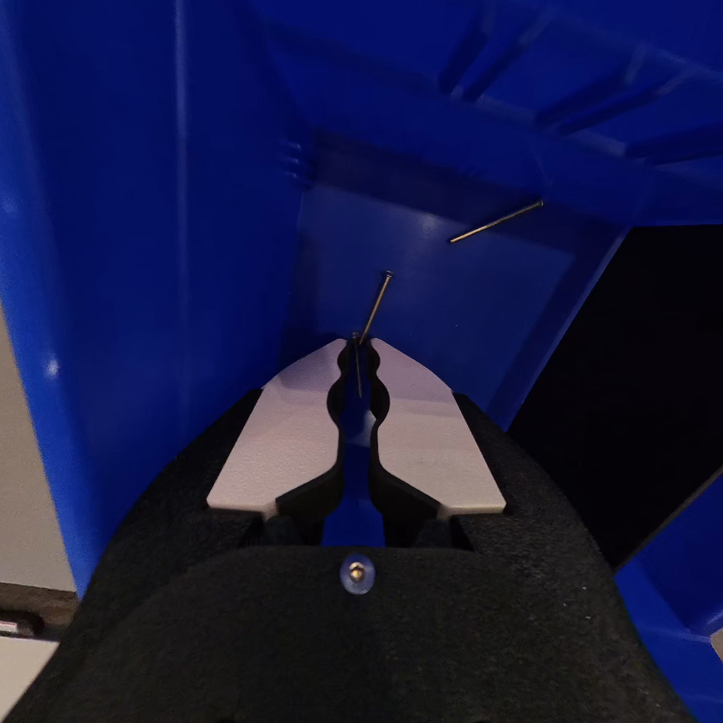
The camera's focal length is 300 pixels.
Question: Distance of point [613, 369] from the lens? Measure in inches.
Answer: Approx. 4 in

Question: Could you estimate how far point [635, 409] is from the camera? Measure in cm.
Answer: Approx. 10 cm

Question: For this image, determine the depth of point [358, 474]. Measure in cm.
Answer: Approx. 19 cm

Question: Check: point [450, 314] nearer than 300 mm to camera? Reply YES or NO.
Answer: YES

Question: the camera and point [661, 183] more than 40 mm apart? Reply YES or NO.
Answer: YES

